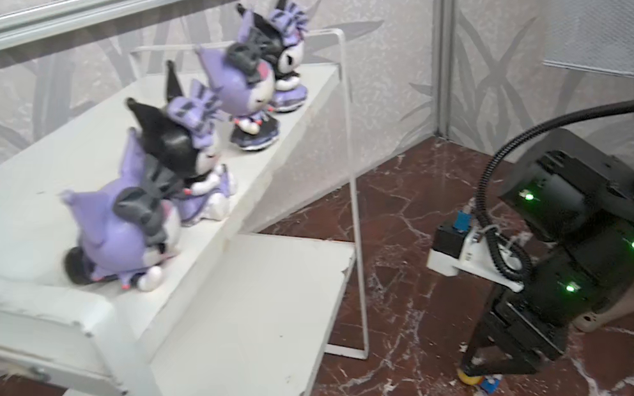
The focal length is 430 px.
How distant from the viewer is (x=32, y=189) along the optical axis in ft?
0.81

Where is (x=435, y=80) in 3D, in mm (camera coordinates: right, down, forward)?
(261, -240, 994)

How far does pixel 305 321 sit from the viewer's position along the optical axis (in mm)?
370

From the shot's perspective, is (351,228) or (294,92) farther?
(351,228)

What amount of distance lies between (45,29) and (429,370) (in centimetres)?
58.0

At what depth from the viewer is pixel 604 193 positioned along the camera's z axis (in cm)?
34.7

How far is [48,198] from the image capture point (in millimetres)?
235

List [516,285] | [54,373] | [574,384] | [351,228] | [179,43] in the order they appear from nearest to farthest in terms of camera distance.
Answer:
1. [54,373]
2. [516,285]
3. [574,384]
4. [179,43]
5. [351,228]

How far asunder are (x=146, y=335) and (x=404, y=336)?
0.46m

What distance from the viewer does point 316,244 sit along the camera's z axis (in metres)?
0.46

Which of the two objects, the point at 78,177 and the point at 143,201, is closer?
the point at 143,201

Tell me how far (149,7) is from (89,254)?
49.9 centimetres

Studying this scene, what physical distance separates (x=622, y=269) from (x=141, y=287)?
37.2 centimetres

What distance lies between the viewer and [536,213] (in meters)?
0.37

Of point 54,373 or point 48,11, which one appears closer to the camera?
point 54,373

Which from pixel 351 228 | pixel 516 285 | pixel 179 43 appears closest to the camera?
pixel 516 285

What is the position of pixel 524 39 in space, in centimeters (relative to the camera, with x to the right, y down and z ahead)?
(37.8, -26.7, 83.3)

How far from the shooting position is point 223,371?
13.22 inches

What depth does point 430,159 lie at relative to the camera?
905 mm

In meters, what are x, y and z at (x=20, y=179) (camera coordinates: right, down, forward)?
(-0.185, -0.010, 0.261)

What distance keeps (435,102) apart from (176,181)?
3.077ft

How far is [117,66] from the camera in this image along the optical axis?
591mm

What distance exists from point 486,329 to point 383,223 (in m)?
0.35
